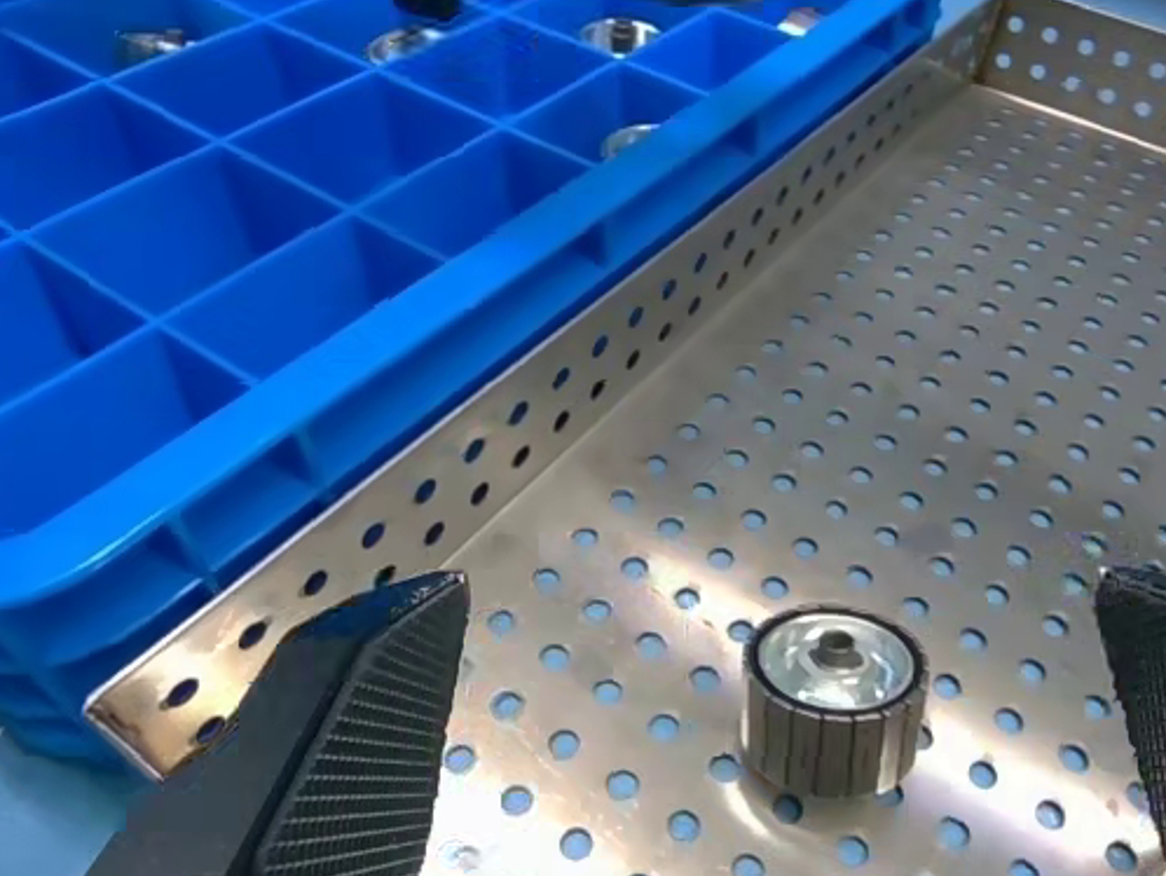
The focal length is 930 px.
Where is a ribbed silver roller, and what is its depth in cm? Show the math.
Position in the image: (837, 692)
Edges: (830, 797), (837, 610)
Size in the image = √((837 − 830)² + (797 − 610)²) = 187 px
Real size ≈ 4.0 cm
Distance = focal length × real size / size in the image = 930 × 4.0 / 187 = 19.9 cm
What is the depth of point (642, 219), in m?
0.26
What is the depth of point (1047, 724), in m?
0.22
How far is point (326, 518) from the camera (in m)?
0.18
